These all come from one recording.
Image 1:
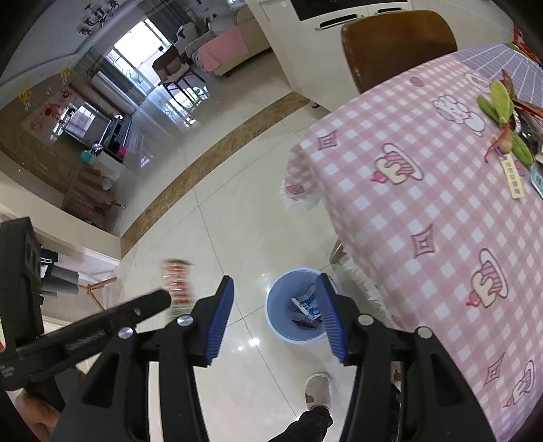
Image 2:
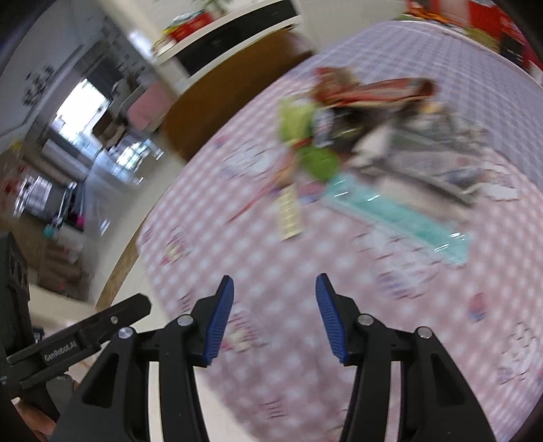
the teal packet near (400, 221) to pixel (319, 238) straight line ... 8 centimetres
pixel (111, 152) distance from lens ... 237 centimetres
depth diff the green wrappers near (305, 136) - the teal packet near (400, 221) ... 6 centimetres
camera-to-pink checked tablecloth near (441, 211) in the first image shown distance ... 14 centimetres
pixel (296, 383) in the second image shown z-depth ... 15 centimetres
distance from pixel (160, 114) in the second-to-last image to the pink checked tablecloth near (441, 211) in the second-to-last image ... 361 centimetres
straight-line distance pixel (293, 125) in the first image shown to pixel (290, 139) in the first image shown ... 14 centimetres
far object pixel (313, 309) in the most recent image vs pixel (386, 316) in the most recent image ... pixel (313, 309) in the most recent image
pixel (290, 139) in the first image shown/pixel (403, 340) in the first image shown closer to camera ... pixel (403, 340) in the first image shown
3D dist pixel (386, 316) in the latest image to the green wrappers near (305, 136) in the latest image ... 21 centimetres
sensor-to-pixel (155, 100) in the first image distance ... 334 centimetres
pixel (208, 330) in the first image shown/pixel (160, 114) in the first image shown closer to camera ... pixel (208, 330) in the first image shown
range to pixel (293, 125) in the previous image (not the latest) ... 128 centimetres
